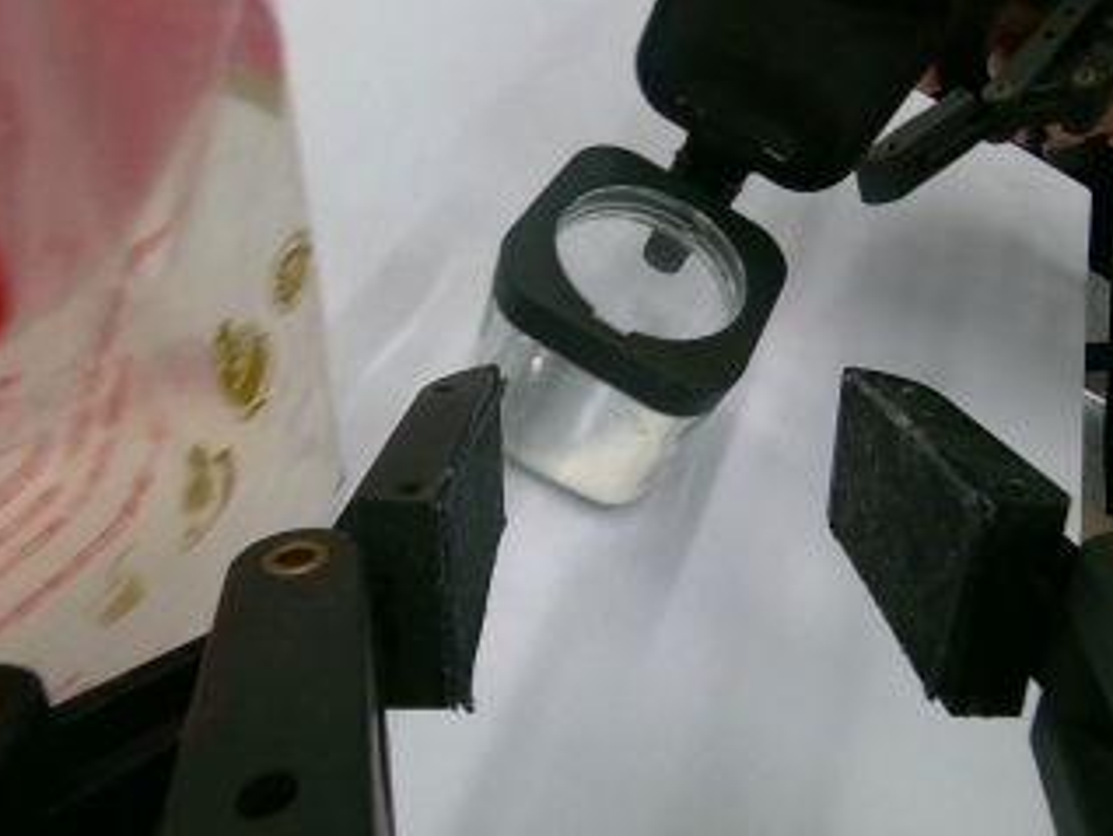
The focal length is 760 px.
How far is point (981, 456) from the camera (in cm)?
8.0
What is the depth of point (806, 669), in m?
0.255
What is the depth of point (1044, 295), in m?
0.397
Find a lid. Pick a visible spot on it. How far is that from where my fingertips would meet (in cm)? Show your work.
Where the fingertips would meet: pixel (663, 429), depth ~ 11.2 cm
Lid: pixel (778, 75), depth ~ 21.1 cm
Ahead = object depth - fingertip depth = 21.1 - 11.2 = 9.9 cm
Right of the fingertips ~ 4.1 cm
Down from the fingertips ~ -9.7 cm
Distance = sqrt(ahead**2 + right**2 + down**2) = sqrt(9.9**2 + 4.1**2 + (-9.7)**2) = 14.5 cm
